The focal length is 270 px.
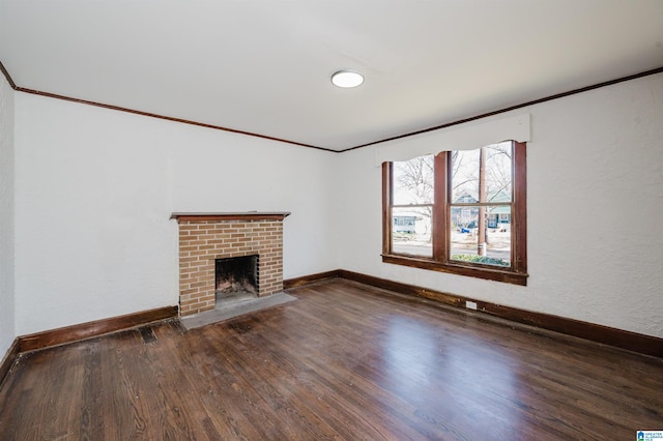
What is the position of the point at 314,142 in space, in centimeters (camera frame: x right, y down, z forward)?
(-29, -134, 459)

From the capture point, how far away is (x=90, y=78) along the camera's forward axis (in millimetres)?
2354

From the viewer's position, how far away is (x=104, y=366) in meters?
2.26

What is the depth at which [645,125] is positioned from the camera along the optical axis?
238 cm

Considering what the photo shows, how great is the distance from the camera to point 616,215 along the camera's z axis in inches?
98.9

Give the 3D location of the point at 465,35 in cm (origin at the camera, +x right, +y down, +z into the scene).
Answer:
(91, -126, 183)

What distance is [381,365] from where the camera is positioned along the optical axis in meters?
2.24

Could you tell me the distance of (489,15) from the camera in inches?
64.6

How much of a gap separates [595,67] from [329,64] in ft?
7.38

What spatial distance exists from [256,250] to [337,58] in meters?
2.82

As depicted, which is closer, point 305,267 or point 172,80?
point 172,80

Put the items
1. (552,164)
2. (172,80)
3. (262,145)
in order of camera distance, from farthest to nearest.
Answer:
(262,145), (552,164), (172,80)

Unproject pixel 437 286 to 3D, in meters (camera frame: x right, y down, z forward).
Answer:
(1.52, 0.94, 3.82)

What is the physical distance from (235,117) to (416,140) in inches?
100

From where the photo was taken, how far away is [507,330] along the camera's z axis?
288cm

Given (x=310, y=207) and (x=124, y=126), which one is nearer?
(x=124, y=126)

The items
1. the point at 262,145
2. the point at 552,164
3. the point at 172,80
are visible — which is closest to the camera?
the point at 172,80

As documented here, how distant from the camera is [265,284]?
4086 mm

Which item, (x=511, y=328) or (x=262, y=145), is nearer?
(x=511, y=328)

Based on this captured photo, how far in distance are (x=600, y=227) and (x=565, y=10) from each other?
2041 mm

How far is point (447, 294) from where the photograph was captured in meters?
3.70

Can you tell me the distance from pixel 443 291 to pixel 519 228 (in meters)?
1.27

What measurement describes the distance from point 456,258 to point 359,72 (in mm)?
2728
